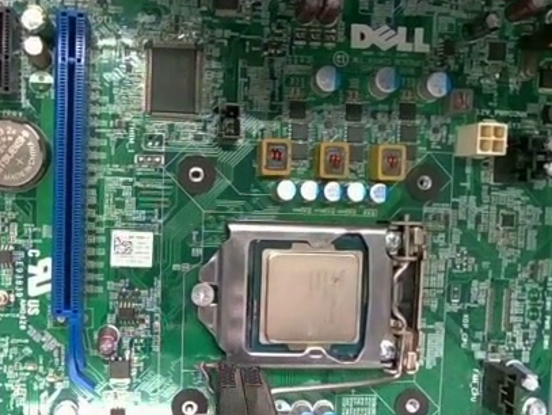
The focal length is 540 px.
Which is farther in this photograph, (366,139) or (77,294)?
(366,139)

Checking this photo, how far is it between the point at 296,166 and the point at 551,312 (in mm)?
103

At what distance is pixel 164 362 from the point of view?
0.169 meters

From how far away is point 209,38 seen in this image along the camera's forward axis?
169mm

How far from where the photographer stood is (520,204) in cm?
19.1

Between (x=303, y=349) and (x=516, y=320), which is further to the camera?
(x=516, y=320)

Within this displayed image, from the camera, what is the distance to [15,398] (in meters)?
0.160

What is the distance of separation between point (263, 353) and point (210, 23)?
10.6cm

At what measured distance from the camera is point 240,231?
0.557ft

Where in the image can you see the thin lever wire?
(328, 387)

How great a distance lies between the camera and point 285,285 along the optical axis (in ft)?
0.558

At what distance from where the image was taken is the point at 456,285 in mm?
188

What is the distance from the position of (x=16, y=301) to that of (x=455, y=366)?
0.480ft

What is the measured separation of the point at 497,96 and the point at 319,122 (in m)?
0.062

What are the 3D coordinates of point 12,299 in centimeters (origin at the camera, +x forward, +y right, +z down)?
(15.9, -8.2, 2.9)

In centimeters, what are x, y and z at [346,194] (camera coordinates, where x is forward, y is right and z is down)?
(17.2, 2.2, -0.4)

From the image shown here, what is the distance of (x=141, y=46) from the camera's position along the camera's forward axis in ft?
0.541
